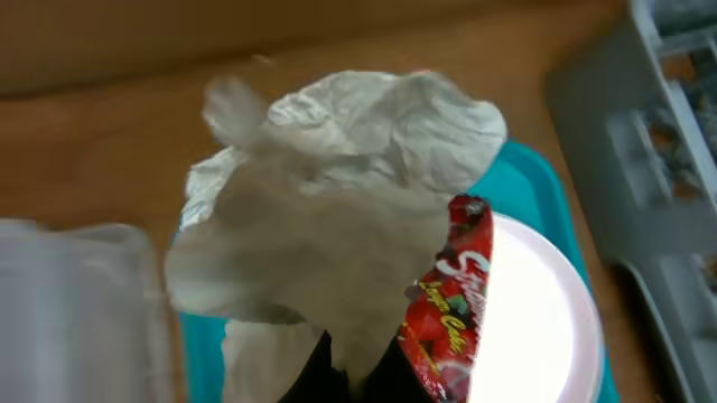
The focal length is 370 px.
measured depth of the point at (290,90) - 314 mm
the point at (35,47) depth estimate - 261 mm
depth of the white plate - 279 mm
